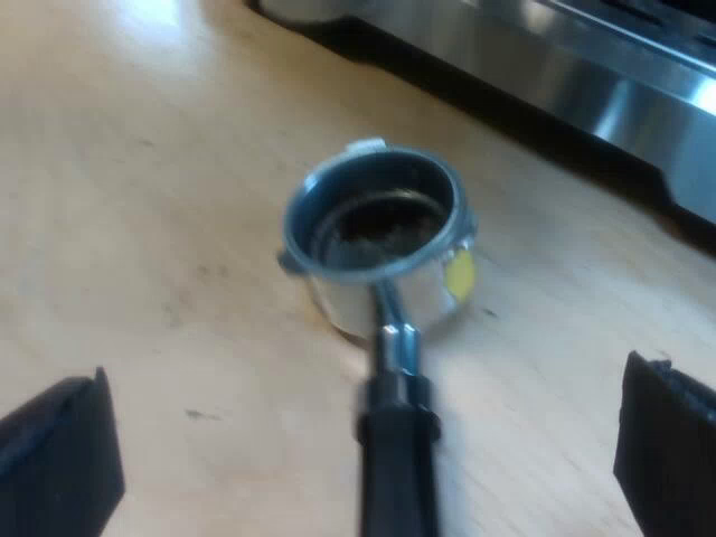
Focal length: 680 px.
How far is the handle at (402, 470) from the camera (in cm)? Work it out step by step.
Real size ≈ 1.9 cm
Edges: (363, 471), (432, 470)
Apparent size = √((432 - 363)² + (471 - 470)²) = 69 px
Depth = focal length · real size / apparent size = 680 · 1.9 / 69 = 18.7 cm
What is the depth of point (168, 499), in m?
0.201
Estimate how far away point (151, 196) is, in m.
0.274
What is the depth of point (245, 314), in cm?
23.9
